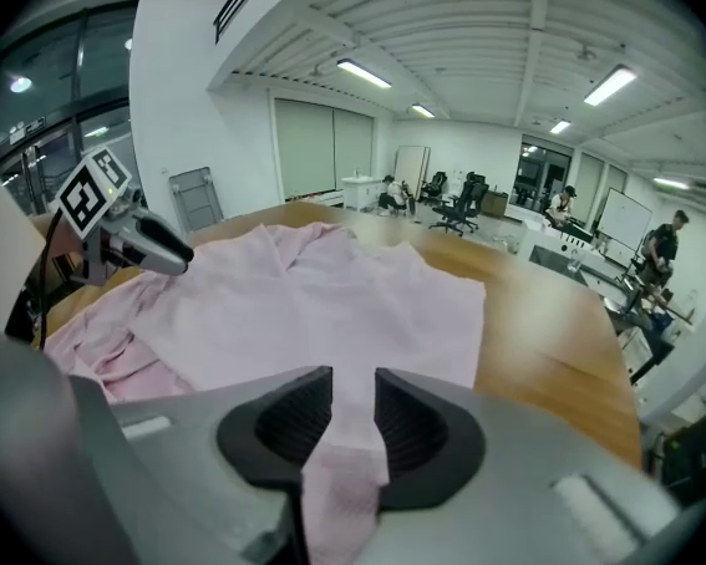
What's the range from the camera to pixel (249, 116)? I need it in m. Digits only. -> 2.311
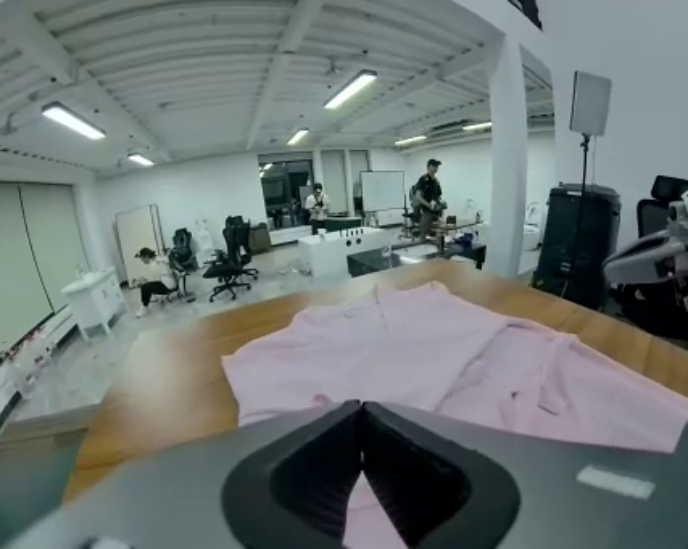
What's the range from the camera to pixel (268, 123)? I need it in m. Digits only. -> 4.293
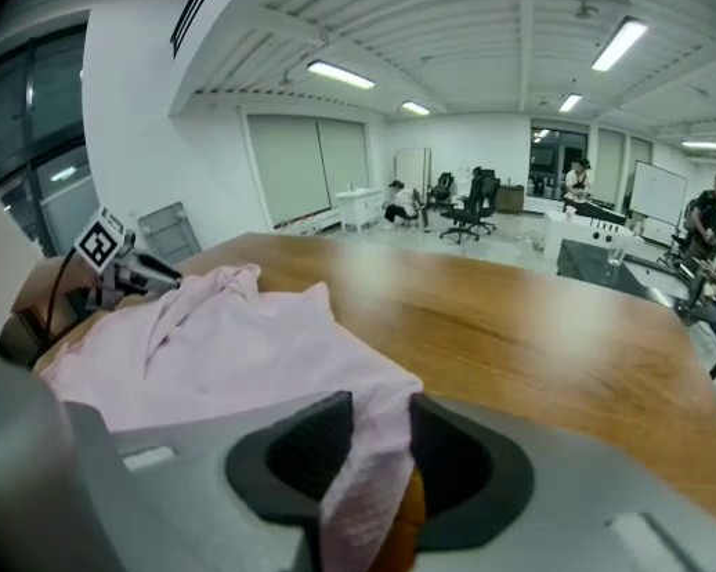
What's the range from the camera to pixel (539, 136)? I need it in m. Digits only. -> 3.368
